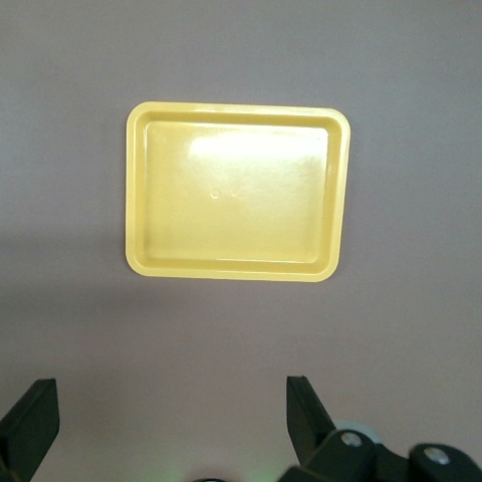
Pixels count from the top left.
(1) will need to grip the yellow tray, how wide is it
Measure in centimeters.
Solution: 33.1 cm
